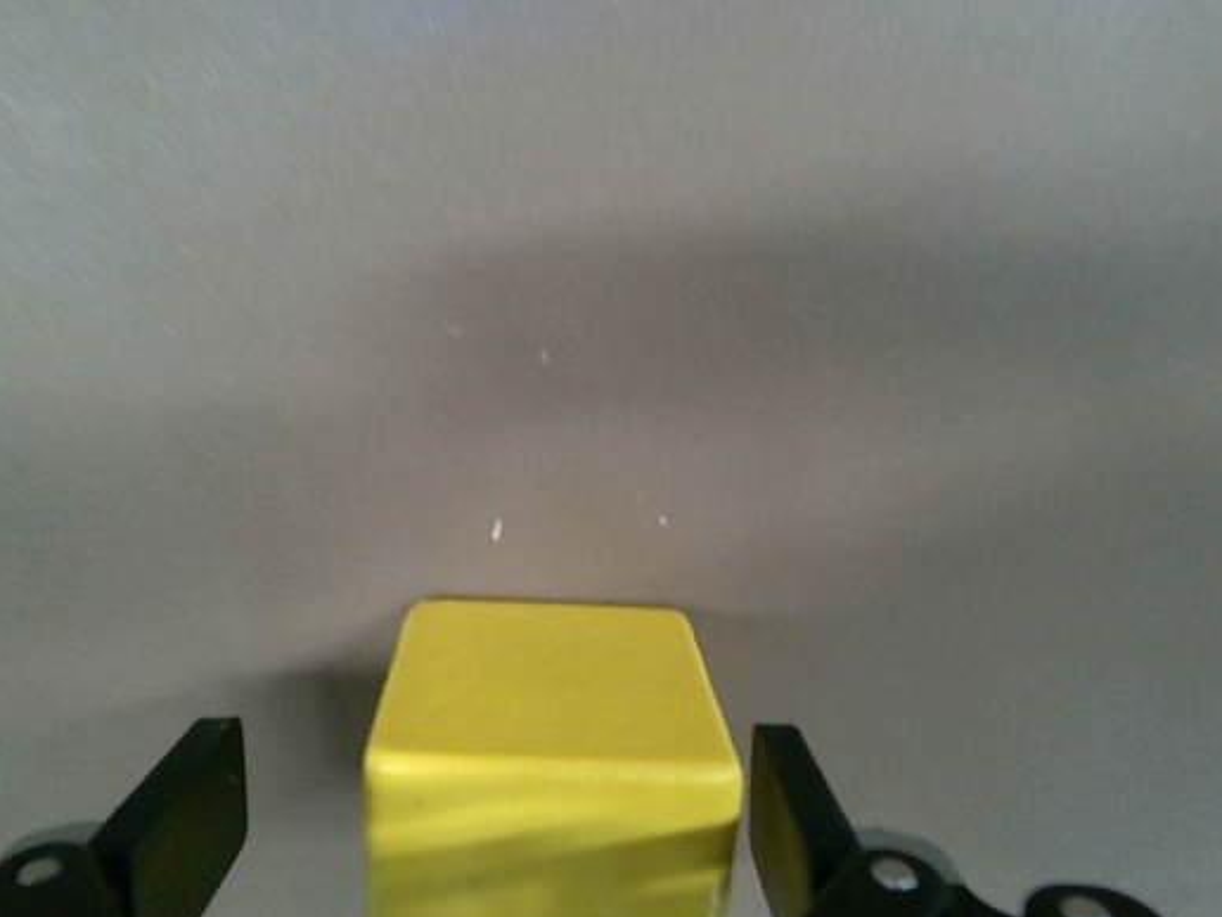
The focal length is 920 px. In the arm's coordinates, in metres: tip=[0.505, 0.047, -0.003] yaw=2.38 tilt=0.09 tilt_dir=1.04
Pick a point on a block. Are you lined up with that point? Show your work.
Block: at (550, 792)
Spot straight below the gripper: (506, 752)
Error right in the image ≈ 0.008 m
Error up in the image ≈ 0.020 m (as if seen from straight overhead; perspective puts the point's pixel below the landing spot)
Image right, in the arm's axes = (cos(yaw), sin(yaw)) = (cos(2.38), sin(2.38)) = (-0.724, 0.690)
Image up, in the arm's axes = (-sin(yaw), cos(yaw)) = (-0.690, -0.724)
Move = error right × image right + error up × image up = 0.008 × (-0.724, 0.690) + 0.020 × (-0.690, -0.724) = (-0.020, -0.009) m
Goal = tip + move = (0.505, 0.047) + (-0.020, -0.009) = (0.485, 0.038) m
Distance to move = √((-0.020)² + (-0.009)²) = 0.022 m
Lined up (within 0.02 m)? 0.022 ≥ 0.02, so no
